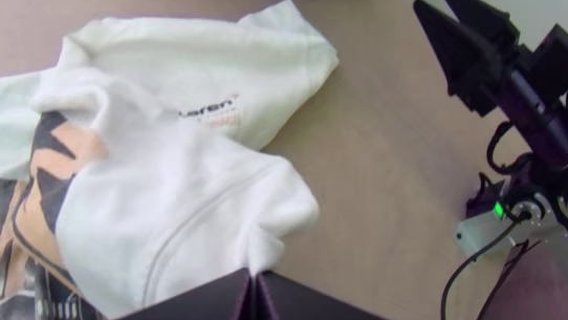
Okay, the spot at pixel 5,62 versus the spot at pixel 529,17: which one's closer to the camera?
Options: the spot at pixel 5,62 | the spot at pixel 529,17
the spot at pixel 5,62
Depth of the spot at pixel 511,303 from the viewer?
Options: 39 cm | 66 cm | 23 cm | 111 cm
66 cm
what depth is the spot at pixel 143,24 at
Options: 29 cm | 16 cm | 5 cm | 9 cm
29 cm
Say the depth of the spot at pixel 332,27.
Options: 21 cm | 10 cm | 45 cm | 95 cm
45 cm
